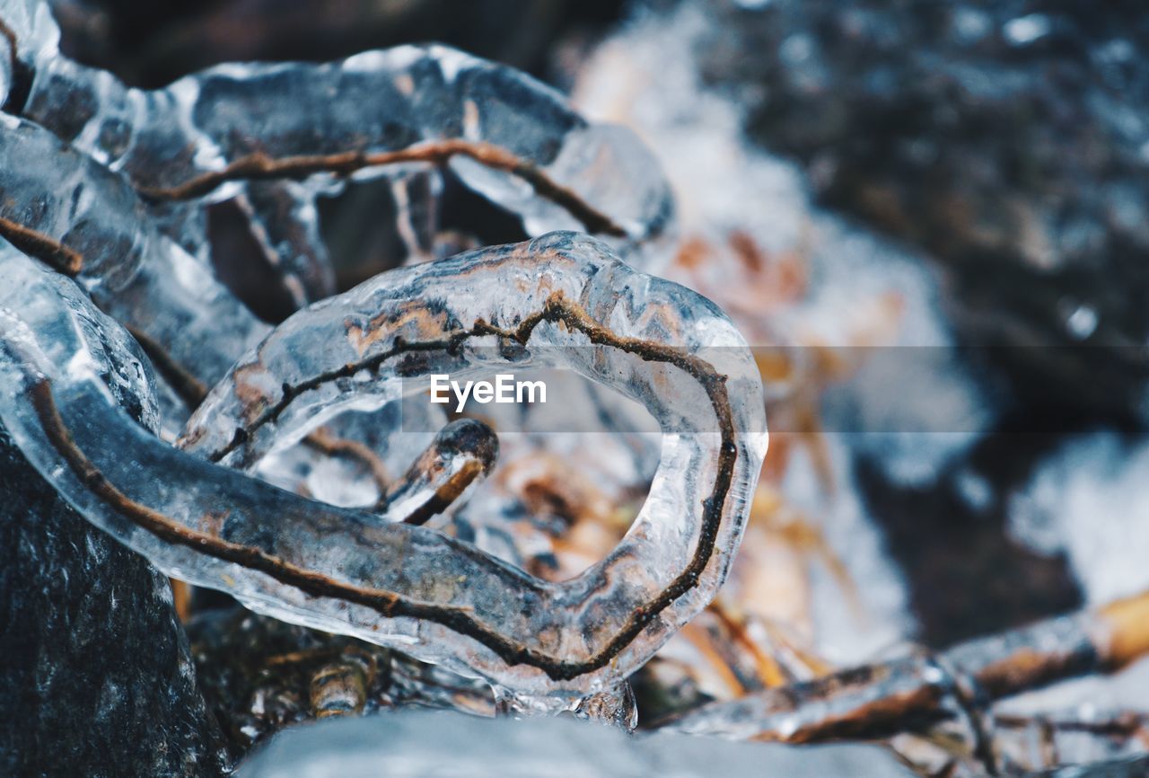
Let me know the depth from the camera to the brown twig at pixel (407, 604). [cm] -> 24.2 cm.
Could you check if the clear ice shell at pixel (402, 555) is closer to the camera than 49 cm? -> Yes.
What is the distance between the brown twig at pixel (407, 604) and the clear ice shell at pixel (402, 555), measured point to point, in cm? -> 0.8 cm.
